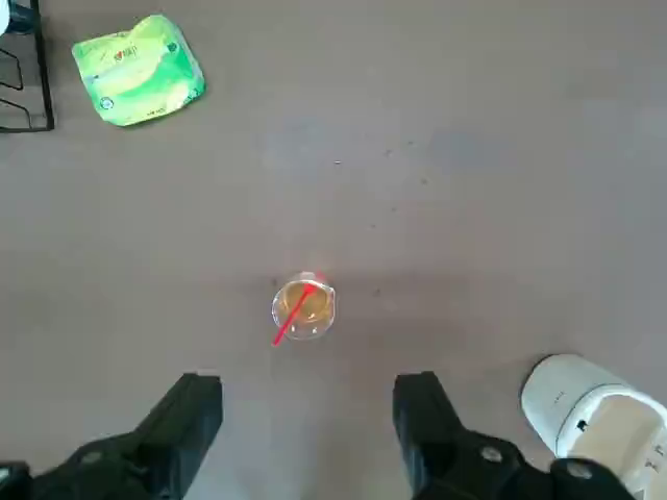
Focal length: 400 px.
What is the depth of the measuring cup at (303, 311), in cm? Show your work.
Real size ≈ 9.8 cm
Endpoints: (303, 272), (303, 339)
Size in pixels = 339 − 272 = 67 px
Distance from the camera = focal length × real size / size in pixels = 400 × 9.8 / 67 = 58.5 cm
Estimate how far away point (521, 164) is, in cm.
57.3
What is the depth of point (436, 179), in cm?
57.5
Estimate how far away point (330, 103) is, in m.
0.560
